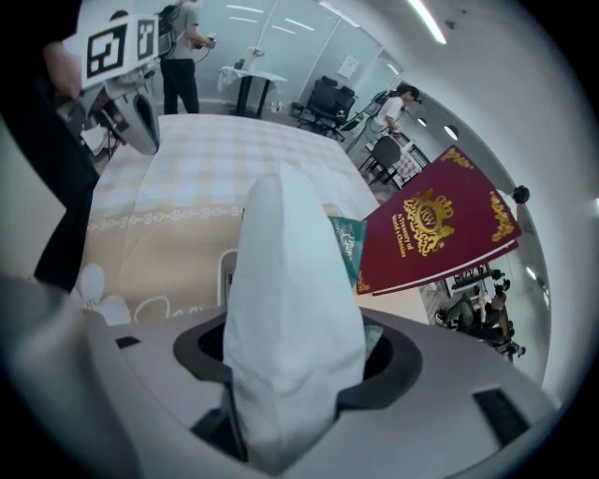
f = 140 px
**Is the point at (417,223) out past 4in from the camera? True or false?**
true

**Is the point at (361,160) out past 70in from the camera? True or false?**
true

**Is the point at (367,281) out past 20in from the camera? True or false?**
false

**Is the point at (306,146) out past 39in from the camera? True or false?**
false

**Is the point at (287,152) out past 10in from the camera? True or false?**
true

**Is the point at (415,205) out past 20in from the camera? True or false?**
false

